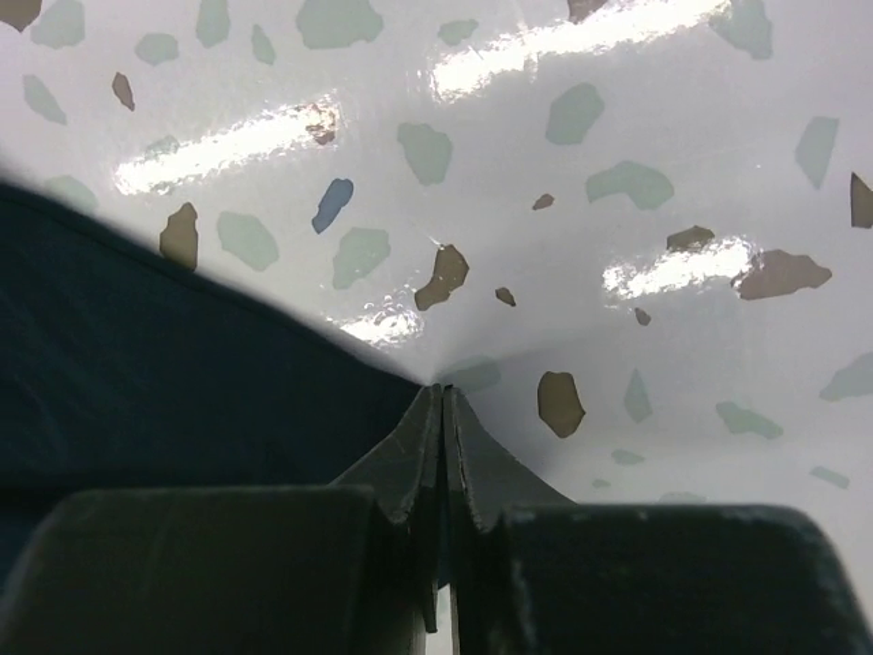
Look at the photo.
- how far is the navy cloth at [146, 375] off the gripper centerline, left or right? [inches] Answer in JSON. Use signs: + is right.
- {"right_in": -3.5}
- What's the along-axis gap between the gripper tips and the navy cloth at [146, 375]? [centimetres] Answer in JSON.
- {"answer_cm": 1.2}
